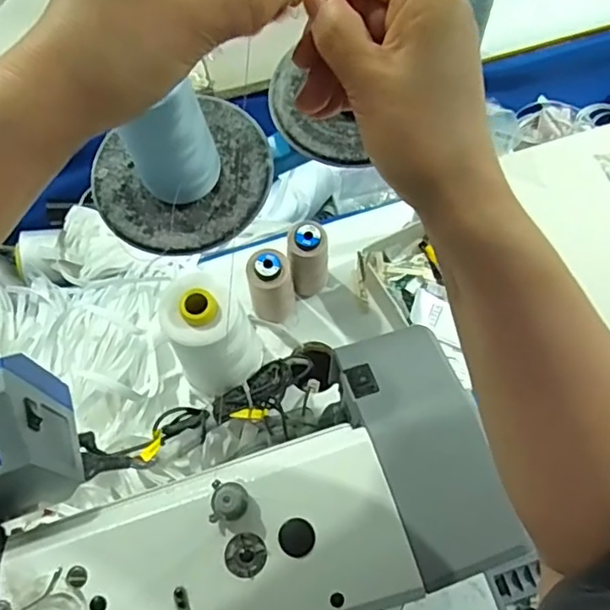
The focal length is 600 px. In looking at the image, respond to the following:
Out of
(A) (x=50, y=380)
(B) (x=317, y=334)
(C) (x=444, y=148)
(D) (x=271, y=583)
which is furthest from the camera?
(B) (x=317, y=334)

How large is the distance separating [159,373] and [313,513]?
31.6cm

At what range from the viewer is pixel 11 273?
0.837 metres

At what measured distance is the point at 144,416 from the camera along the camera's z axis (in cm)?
63.4

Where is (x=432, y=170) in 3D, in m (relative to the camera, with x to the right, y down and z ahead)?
(0.051, -0.054, 0.238)

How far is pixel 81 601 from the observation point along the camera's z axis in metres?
0.384

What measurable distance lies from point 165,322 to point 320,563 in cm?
24.3

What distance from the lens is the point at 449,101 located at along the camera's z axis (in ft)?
0.769

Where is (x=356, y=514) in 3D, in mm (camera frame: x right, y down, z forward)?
(35, 141, 402)

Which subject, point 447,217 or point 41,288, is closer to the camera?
point 447,217

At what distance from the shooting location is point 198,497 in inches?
15.96

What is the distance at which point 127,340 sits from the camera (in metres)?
0.662

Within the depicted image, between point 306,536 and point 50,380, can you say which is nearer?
point 306,536

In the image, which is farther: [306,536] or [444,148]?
[306,536]

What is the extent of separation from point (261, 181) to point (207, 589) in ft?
0.886

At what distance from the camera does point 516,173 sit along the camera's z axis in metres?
0.766

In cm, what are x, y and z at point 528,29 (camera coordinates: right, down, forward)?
(34.6, -42.7, 92.2)

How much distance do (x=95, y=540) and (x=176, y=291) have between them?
214 mm

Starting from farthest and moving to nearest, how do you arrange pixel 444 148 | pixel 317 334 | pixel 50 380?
pixel 317 334, pixel 50 380, pixel 444 148

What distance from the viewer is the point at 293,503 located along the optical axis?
40.6 cm

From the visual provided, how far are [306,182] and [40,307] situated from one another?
0.387 metres

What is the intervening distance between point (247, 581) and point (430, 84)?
0.321 metres

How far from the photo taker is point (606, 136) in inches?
30.37
